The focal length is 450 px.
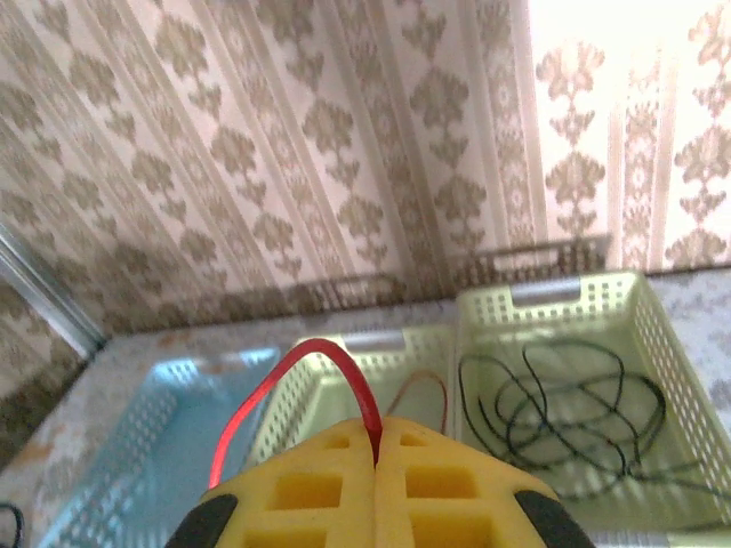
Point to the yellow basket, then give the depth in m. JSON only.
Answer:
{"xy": [491, 301], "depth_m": 0.554}

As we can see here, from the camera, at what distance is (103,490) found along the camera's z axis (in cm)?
52.1

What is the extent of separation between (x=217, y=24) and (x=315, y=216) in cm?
26.5

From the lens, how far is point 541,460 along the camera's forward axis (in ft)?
1.466

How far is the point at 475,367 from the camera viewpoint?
1.811 feet

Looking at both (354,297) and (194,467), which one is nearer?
(194,467)

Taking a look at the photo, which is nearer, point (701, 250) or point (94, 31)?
point (94, 31)

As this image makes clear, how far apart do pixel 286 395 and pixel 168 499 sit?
7.80 inches

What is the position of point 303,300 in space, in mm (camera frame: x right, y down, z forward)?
(-111, 46, 757)

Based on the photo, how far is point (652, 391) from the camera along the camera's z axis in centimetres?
46.7

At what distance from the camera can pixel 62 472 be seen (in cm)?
64.0

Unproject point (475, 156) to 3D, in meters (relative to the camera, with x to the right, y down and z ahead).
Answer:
(0.132, -0.144, 0.551)

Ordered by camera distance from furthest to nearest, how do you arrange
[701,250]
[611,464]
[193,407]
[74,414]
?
1. [74,414]
2. [193,407]
3. [701,250]
4. [611,464]

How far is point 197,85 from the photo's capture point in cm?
55.4

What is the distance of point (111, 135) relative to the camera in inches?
24.43

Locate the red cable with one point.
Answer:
(322, 344)

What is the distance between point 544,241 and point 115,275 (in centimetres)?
72.6

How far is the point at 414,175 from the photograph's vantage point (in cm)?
58.1

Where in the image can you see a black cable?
(565, 404)

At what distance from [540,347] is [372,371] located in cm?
21.5
